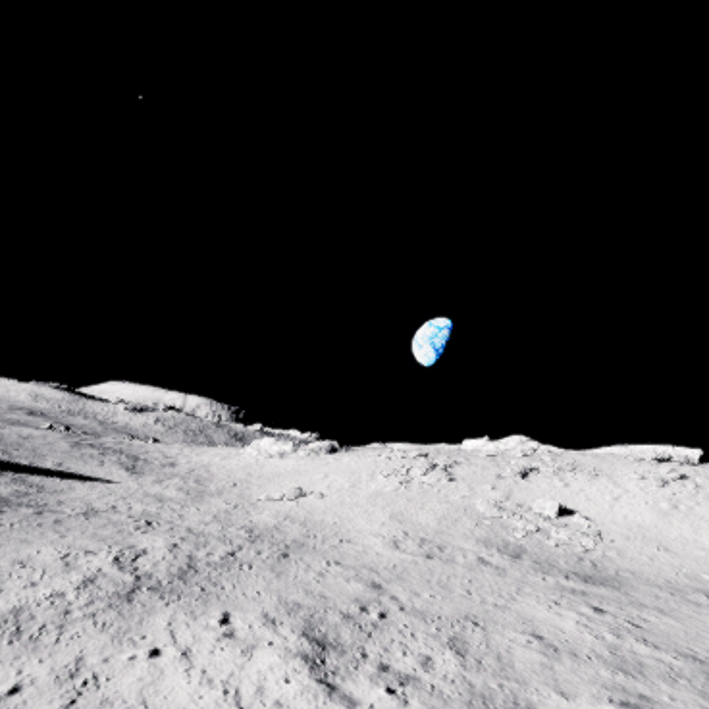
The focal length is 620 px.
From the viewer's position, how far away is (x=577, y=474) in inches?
2113

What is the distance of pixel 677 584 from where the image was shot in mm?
32723

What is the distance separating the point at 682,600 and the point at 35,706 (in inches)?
1140

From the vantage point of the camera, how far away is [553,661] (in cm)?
1909

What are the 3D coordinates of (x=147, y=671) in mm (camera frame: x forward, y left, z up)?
(17740, 6147, -9532)

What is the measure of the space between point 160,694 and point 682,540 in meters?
37.8

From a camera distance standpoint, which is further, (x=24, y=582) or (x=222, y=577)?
(x=222, y=577)

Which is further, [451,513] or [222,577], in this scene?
[451,513]

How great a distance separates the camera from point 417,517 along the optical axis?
4560cm

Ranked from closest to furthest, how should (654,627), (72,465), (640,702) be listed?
(640,702)
(654,627)
(72,465)

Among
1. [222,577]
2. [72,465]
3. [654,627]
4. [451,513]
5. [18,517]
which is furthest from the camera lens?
[72,465]

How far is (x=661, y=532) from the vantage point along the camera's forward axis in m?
42.0

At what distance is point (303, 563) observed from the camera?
101 feet

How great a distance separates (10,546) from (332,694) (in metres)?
19.0

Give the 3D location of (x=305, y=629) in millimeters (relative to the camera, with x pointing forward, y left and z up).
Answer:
(21691, 1805, -10236)

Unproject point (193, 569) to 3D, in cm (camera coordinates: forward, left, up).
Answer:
(2797, 734, -1008)

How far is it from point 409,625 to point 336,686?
5.93 metres

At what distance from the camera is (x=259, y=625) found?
862 inches

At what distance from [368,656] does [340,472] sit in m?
41.2

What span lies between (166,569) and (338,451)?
46285 mm

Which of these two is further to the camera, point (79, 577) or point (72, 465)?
point (72, 465)

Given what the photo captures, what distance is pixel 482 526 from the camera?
4329 centimetres

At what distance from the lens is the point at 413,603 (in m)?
25.1
